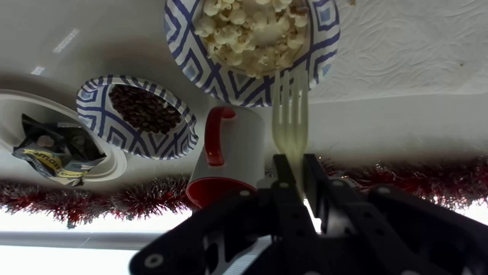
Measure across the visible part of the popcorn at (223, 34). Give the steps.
True span ~ 2.5 cm
Edges: (214, 34), (240, 34)
Span in pixels = 240 - 214 = 26 px
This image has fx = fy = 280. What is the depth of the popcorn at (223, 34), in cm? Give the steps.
Distance from the camera = focal length * true span / span in pixels = 280 * 2.5 / 26 = 26.9 cm
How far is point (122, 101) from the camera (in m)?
0.361
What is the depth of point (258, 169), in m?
0.318
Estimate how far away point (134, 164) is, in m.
0.495
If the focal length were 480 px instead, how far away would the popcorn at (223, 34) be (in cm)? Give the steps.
Distance from the camera = focal length * true span / span in pixels = 480 * 2.5 / 26 = 46.2 cm
